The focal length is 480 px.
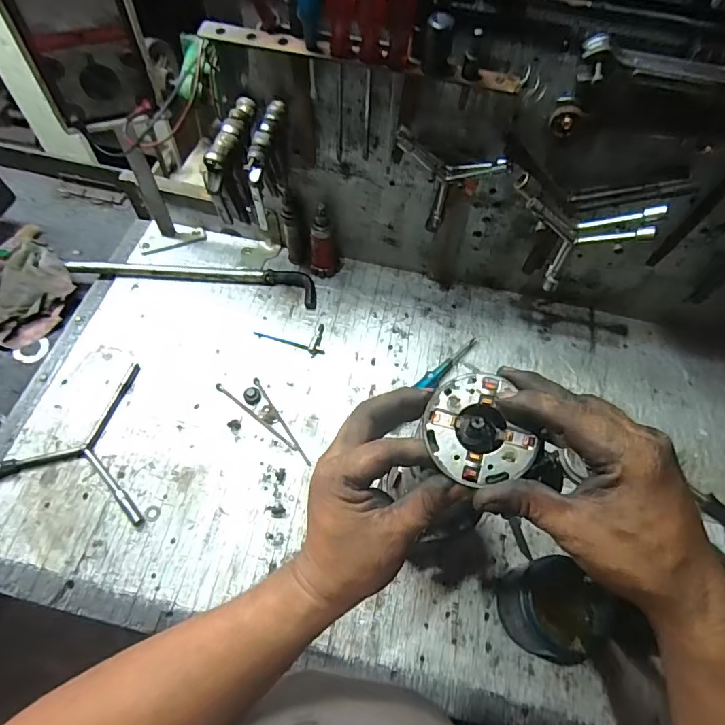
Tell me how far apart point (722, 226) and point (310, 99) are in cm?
50.4

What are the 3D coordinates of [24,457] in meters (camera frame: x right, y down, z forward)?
(-0.432, 0.121, 0.608)

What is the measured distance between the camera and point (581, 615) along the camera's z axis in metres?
0.498

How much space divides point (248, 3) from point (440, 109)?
8.72 inches

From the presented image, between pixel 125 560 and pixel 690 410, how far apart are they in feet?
2.540

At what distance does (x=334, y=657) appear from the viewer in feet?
1.715

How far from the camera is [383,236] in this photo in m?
0.731

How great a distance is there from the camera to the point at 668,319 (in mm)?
724

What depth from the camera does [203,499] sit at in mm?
599

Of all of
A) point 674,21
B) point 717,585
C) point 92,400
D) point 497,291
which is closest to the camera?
point 717,585

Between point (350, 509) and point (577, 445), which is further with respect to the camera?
point (350, 509)

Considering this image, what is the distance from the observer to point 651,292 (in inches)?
27.34

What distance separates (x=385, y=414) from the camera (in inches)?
13.46

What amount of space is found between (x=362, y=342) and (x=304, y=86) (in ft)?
1.121

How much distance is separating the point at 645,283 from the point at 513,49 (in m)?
0.389

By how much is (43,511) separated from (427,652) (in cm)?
48.7

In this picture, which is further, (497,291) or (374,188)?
(497,291)

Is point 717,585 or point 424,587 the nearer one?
point 717,585

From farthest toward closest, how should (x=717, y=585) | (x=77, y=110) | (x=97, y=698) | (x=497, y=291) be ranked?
(x=497, y=291)
(x=77, y=110)
(x=97, y=698)
(x=717, y=585)

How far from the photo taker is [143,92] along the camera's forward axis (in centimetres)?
57.7

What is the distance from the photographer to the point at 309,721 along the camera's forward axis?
311 millimetres

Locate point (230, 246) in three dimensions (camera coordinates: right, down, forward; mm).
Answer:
(-223, -196, 806)

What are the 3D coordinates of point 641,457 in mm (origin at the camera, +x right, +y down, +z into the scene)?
(151, 51, 258)
